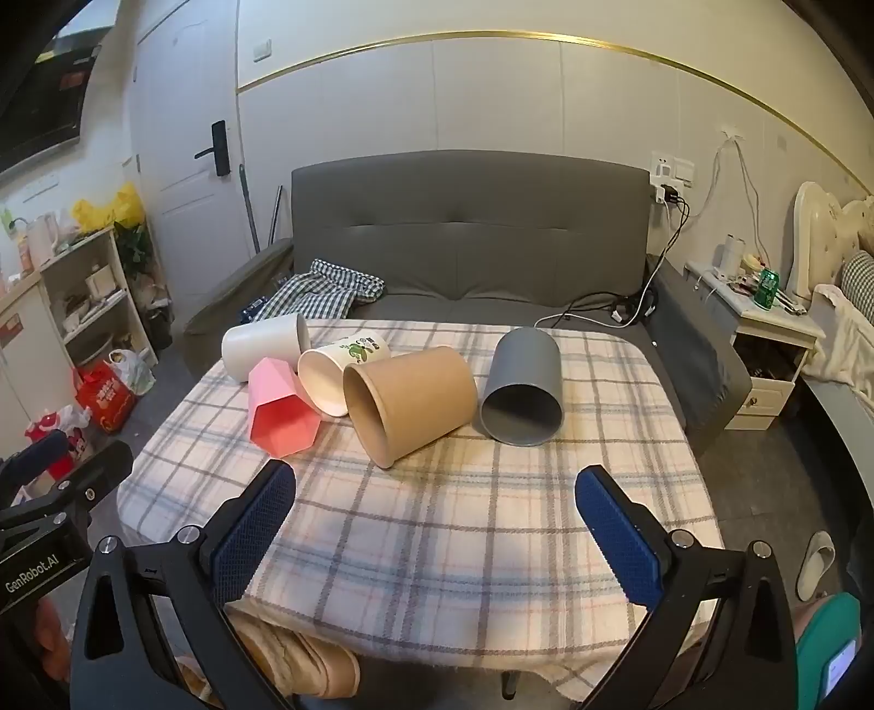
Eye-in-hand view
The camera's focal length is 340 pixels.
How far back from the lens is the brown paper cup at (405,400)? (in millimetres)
239
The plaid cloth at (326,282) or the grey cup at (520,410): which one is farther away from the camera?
plaid cloth
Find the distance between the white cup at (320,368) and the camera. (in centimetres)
31.7
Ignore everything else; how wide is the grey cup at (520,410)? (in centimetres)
6.4
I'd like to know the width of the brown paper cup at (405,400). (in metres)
0.072
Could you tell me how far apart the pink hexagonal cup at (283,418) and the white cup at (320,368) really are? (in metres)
0.061
